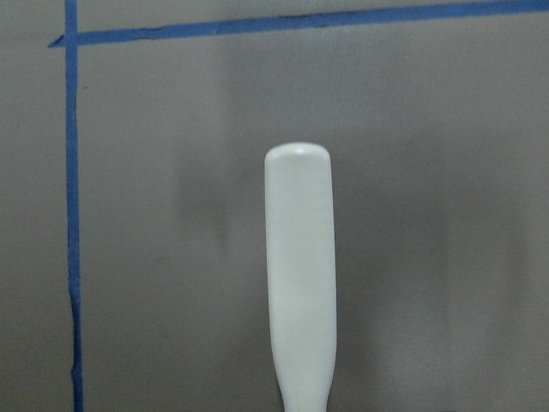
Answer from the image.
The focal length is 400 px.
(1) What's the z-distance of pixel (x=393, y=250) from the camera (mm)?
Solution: 280
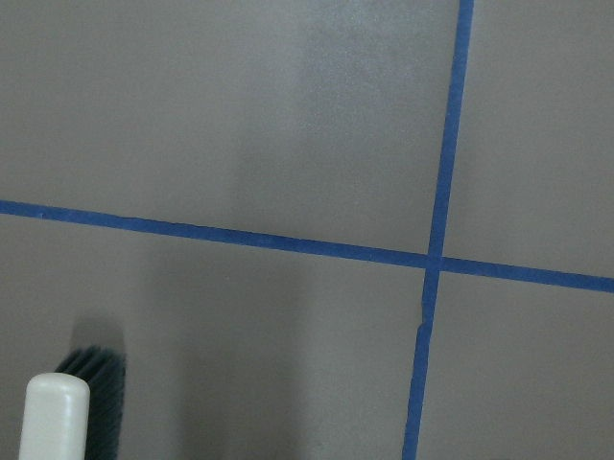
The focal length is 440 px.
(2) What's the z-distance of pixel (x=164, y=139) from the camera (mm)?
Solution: 321
